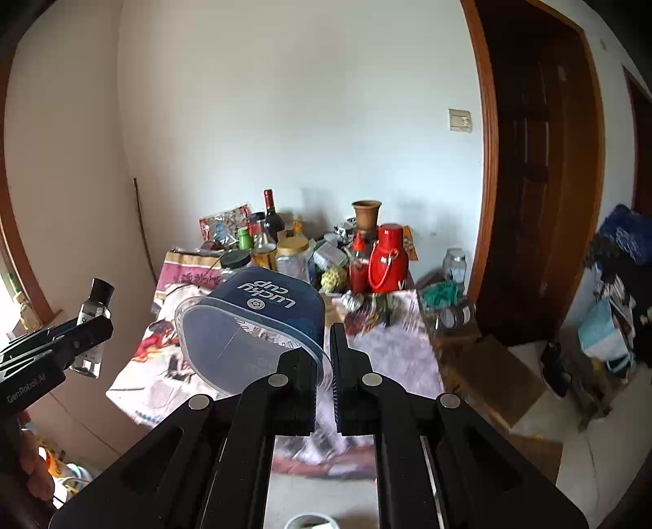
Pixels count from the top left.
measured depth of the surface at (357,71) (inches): 25.5
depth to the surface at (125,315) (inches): 34.8
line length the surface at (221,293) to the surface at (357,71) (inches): 34.9
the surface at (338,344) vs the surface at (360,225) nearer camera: surface at (338,344)
